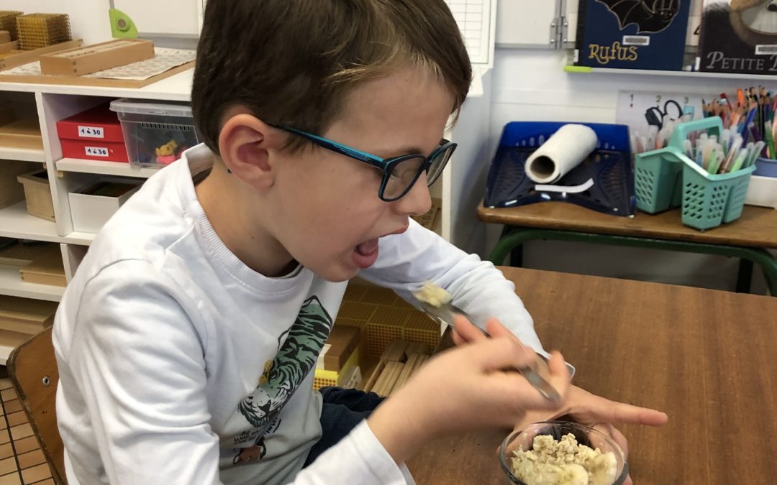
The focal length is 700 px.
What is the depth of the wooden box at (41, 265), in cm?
196.1
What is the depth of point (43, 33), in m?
1.983
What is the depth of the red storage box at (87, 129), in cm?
172.0
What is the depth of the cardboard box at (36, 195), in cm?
192.2
